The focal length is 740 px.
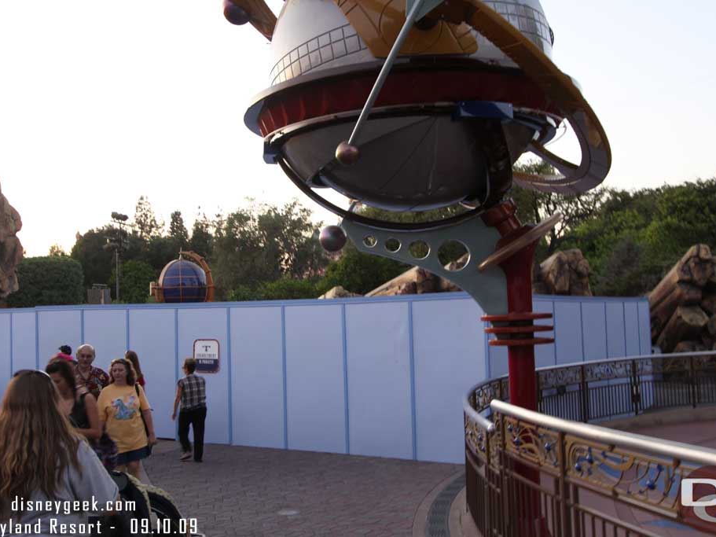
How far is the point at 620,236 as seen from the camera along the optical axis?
145ft

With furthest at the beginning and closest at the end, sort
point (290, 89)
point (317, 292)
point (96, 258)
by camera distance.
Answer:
1. point (96, 258)
2. point (317, 292)
3. point (290, 89)

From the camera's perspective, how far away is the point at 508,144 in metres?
6.06

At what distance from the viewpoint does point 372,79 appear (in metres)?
5.47

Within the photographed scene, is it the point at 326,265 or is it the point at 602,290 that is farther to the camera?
the point at 326,265

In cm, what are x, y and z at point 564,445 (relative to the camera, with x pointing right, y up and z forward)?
(114, -97, 411)

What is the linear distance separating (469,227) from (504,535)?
270 cm

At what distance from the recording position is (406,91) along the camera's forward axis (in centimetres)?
545

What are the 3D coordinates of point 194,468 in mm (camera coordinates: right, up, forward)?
(-2264, -2764, 10280)

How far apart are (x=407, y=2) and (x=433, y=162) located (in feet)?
4.14

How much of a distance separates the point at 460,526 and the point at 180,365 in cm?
757

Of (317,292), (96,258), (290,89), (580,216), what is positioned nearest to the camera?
(290,89)

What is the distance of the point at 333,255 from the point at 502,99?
44.9 metres

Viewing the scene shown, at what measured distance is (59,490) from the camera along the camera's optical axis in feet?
9.63

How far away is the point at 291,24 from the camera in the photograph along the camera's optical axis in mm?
5912

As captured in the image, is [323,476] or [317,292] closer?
[323,476]

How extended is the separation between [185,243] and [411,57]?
65373 millimetres

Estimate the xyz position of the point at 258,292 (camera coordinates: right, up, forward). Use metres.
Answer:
(-4.55, -1.07, 33.86)

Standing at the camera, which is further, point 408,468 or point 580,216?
point 580,216

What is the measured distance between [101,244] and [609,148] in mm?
65732

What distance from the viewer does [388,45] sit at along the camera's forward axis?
17.5 feet

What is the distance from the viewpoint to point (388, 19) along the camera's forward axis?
5.30 m

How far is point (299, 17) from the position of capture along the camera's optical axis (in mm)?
5831
